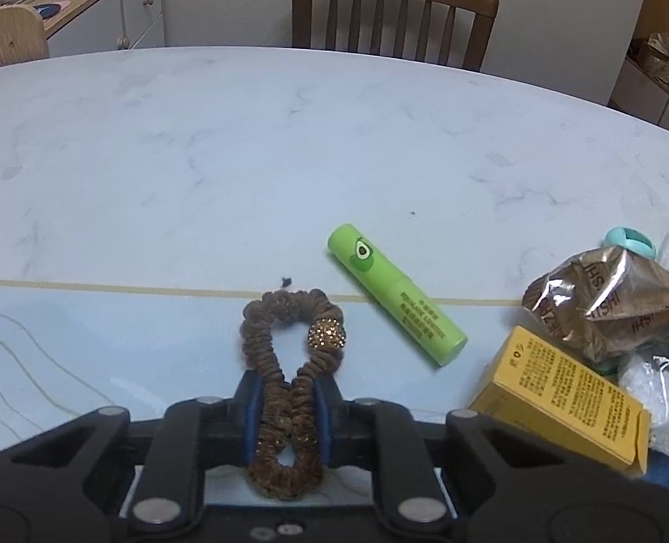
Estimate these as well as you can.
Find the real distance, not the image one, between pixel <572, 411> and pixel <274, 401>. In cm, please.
~11.0 centimetres
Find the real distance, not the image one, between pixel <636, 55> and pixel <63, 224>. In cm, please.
~317.8 centimetres
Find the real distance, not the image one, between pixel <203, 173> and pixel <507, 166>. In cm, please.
~21.4 centimetres
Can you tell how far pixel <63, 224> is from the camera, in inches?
~8.6 inches
